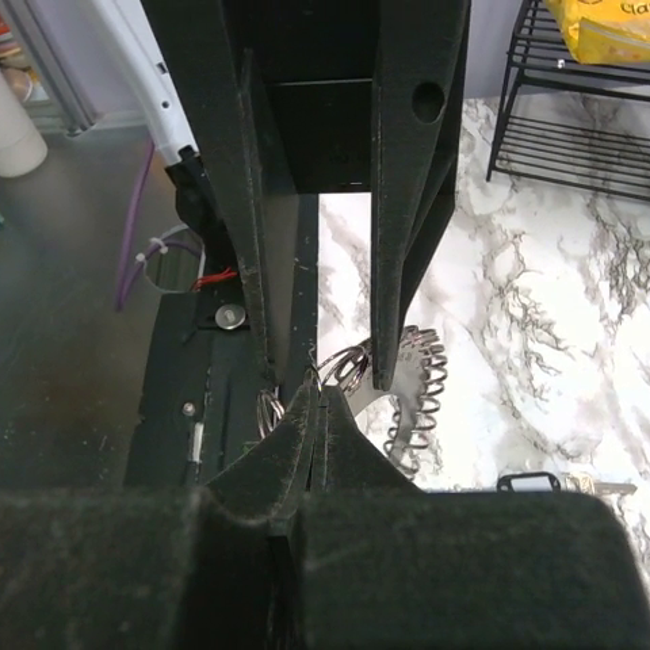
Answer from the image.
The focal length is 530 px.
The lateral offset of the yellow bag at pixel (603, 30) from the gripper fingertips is 219 mm to the right.
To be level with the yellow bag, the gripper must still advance 374 mm.
